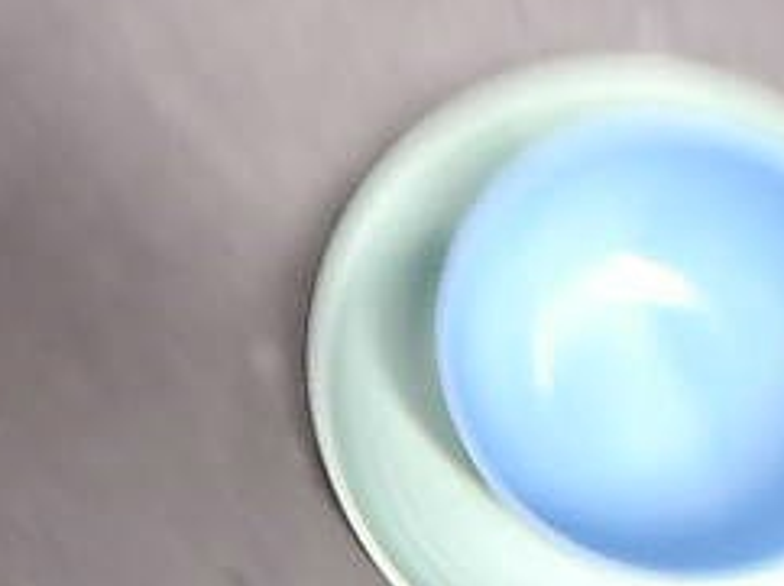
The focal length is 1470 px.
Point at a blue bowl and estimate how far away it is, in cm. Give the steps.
Location: (672, 312)
Edges: (673, 114), (673, 571)
Span in the image = 571 - 114 = 457 px
Physical span ≈ 13.5 cm
Depth = focal length × physical span / span in the image = 1470 × 13.5 / 457 = 43.4 cm
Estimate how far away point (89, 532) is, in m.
0.43
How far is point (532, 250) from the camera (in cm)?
46.1
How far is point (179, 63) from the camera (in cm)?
47.4
